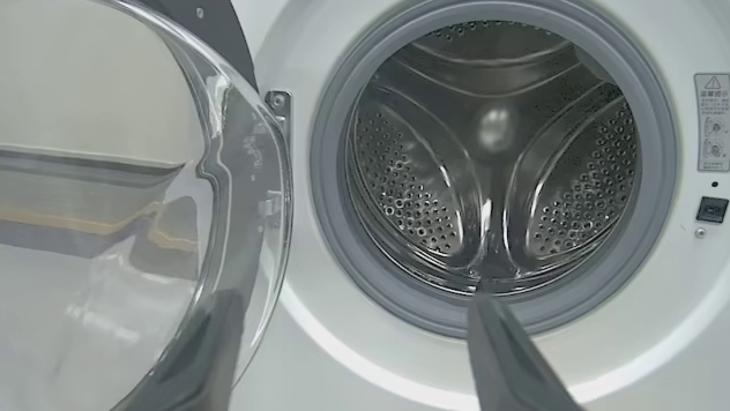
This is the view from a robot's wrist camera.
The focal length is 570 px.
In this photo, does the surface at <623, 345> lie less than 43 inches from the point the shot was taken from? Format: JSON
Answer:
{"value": true}
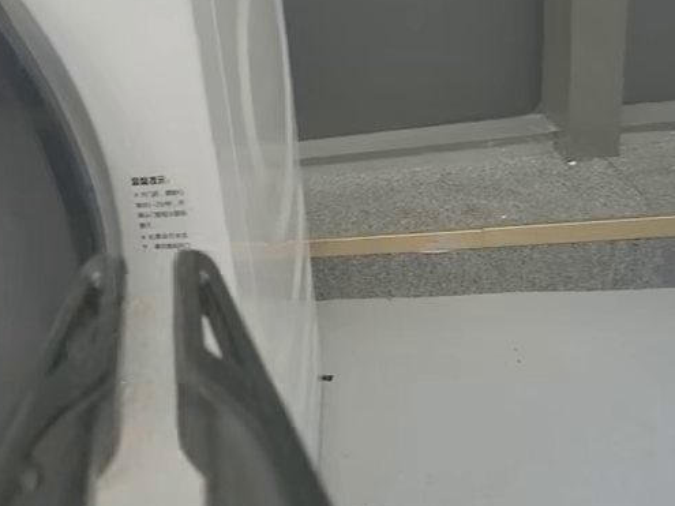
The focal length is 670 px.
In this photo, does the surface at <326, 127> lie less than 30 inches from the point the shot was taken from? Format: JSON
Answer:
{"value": false}
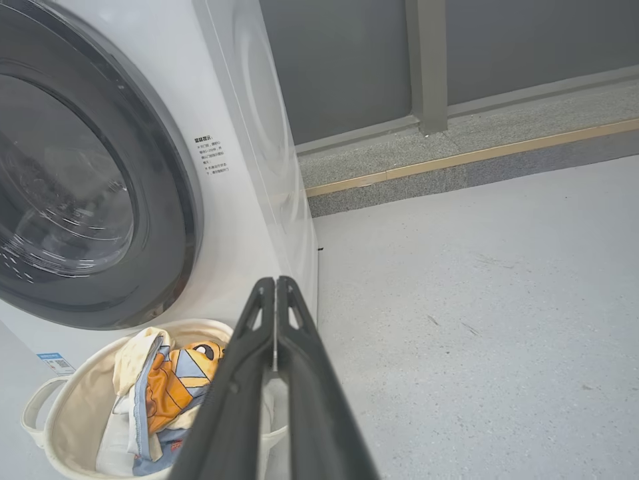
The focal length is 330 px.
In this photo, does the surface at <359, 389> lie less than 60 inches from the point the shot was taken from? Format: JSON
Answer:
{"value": true}
